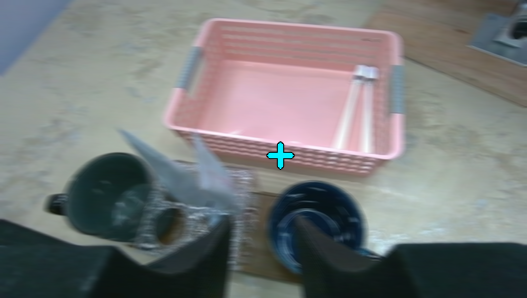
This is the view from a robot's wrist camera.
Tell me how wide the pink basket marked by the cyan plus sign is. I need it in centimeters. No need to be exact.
Approximately 30cm.
